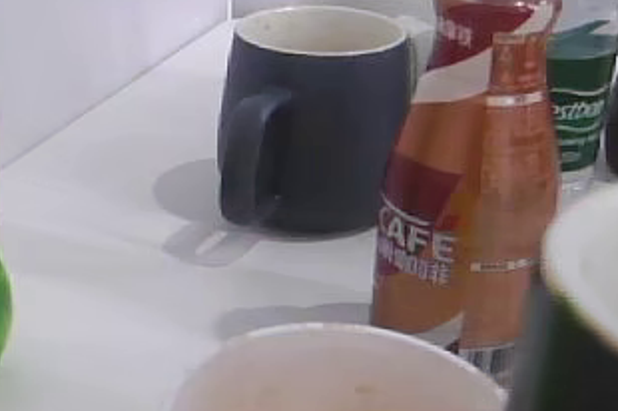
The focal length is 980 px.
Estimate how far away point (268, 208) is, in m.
0.428
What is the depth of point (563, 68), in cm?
41.9
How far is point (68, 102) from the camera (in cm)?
56.6
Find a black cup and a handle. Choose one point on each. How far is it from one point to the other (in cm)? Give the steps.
Black cup: pixel (317, 92), depth ≈ 41.0 cm
Handle: pixel (250, 202), depth ≈ 40.6 cm
Offset in the image plane ≈ 5.4 cm
Depth offset = 41.0 - 40.6 = 0.4 cm
Straight-line distance = √(offset in the image plane² + depth offset²) = √(5.4² + 0.4²) = 5.4 cm
